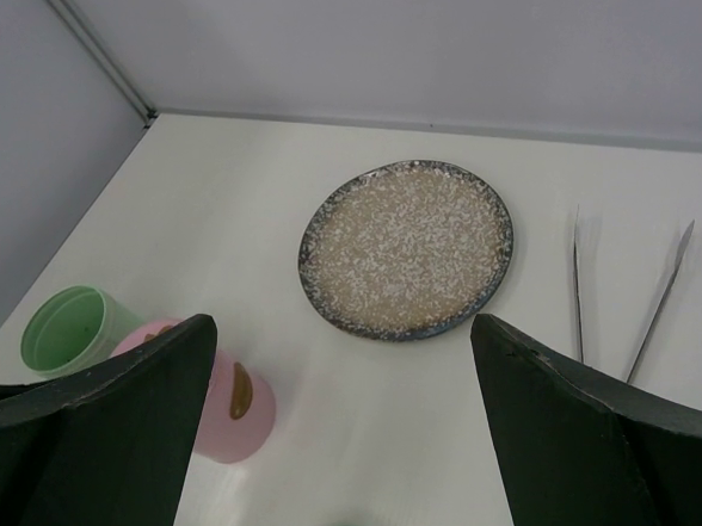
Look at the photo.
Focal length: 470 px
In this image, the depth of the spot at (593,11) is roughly 20.0 inches.
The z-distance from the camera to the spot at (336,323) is 22.1 inches.
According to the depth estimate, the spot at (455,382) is 19.9 inches from the camera.
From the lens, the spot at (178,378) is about 4.6 inches away.
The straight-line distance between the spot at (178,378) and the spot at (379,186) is 22.8 inches.
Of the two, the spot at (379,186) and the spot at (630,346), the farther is the spot at (379,186).
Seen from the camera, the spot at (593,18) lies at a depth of 20.3 inches.
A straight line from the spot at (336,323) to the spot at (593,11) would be 18.0 inches long.
